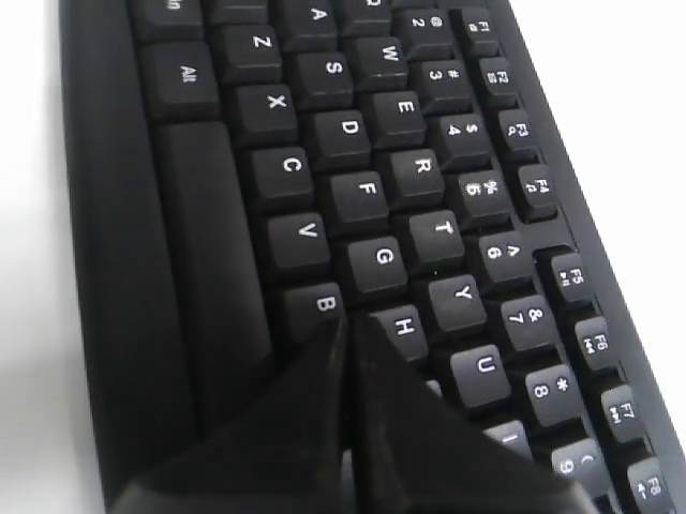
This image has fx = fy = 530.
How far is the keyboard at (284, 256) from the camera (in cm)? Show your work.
True size ~ 14.9 cm
Endpoints: (75, 256), (606, 256)
Size in the image = 606 - 75 = 531 px
Distance = focal length * true size / size in the image = 530 * 14.9 / 531 = 14.9 cm
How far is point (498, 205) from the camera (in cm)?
15.5
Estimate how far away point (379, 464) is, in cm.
6.1
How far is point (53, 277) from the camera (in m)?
0.13
